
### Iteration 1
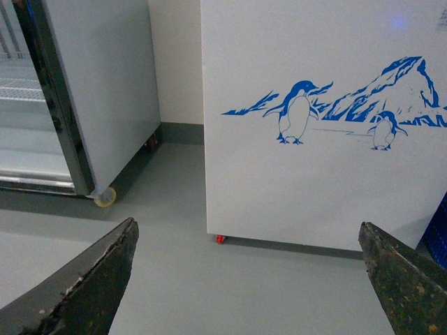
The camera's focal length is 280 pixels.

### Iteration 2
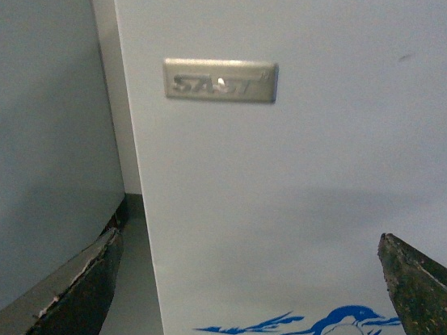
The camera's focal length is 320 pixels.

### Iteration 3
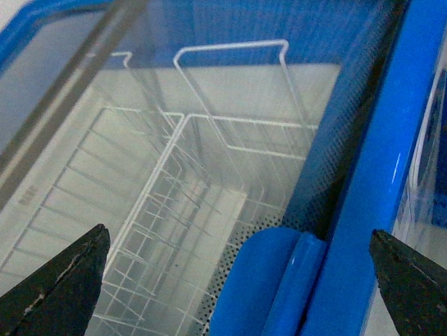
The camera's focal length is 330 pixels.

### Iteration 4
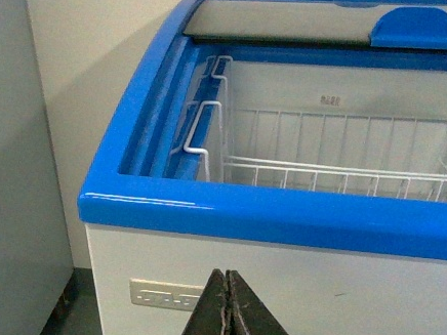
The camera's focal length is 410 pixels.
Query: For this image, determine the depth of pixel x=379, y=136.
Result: 77.8 cm.
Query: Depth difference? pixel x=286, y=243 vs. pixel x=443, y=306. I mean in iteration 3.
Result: 11.2 cm.
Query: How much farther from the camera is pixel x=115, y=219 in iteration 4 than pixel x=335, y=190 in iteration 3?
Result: 6.5 cm.
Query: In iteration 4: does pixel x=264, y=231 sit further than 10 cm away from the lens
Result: Yes.
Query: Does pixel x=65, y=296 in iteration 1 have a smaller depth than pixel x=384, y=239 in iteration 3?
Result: Yes.
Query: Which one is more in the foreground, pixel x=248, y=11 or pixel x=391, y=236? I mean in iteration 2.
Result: Pixel x=391, y=236.
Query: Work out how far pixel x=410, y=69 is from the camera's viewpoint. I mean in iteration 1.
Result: 44.6 cm.
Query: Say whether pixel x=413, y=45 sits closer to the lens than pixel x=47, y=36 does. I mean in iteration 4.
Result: Yes.
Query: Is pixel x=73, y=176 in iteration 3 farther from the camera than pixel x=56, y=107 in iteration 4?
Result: No.
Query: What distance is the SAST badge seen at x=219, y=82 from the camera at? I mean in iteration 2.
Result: 21.0 cm.
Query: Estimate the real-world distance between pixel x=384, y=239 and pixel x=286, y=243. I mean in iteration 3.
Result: 9.3 cm.
